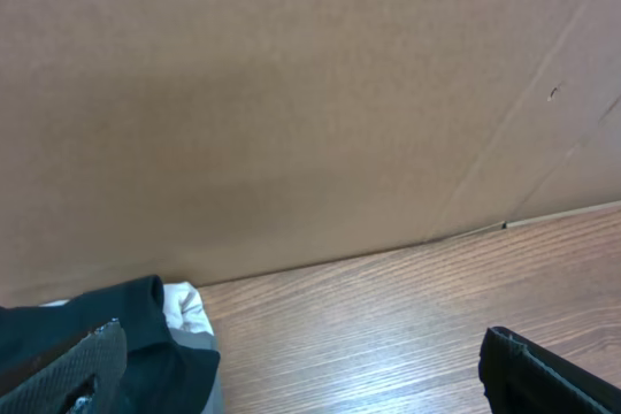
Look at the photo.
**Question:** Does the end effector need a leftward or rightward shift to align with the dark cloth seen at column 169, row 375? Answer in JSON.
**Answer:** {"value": "left"}

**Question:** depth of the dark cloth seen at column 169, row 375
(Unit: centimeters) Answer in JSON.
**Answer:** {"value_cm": 28}

